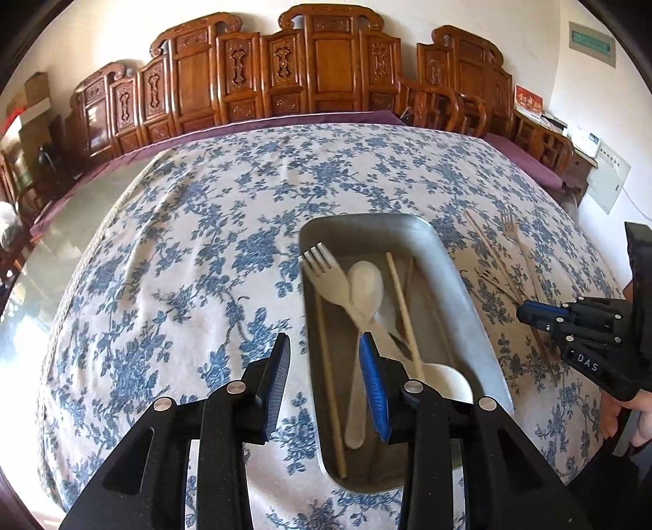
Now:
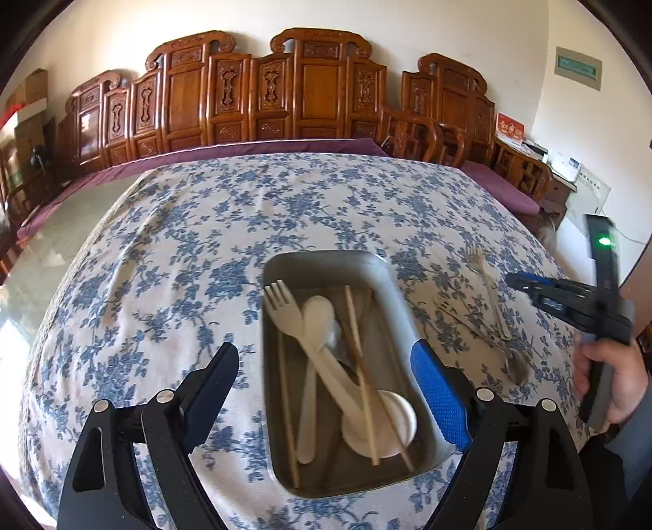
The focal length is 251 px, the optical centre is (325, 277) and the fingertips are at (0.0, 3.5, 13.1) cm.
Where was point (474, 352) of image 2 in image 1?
[517, 324]
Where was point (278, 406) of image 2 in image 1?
[322, 386]
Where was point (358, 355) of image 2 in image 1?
[407, 326]
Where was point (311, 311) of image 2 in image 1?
[358, 276]
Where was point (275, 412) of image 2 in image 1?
[319, 393]
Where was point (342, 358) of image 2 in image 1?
[391, 329]
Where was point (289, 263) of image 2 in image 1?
[326, 228]
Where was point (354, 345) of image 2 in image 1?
[402, 316]
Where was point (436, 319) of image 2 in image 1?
[479, 288]
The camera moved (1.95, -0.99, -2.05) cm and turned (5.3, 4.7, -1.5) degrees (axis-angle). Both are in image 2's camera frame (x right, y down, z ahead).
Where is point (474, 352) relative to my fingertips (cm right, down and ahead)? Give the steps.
In image 1: (517, 324)
Lens distortion: too large to triangulate
Depth ≈ 23.7 cm
Right of the camera ≈ 16.7 cm
Down from the camera ≈ 8.4 cm
From the fingertips = (right, down, depth) - fingertips = (16.7, 8.4, 23.7) - (0.0, 3.5, 13.1) = (16.7, 4.9, 10.6) cm
Between the fingers? no
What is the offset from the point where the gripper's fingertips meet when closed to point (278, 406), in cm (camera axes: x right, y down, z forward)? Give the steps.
In image 1: (322, 386)
Lens distortion: too large to triangulate
Depth ≈ 18.2 cm
Right of the camera ≈ -3.8 cm
Down from the camera ≈ 10.5 cm
From the fingertips = (right, down, depth) - fingertips = (-3.8, 10.5, 18.2) - (0.0, 3.5, 13.1) = (-3.8, 7.0, 5.1) cm
Between the fingers? no
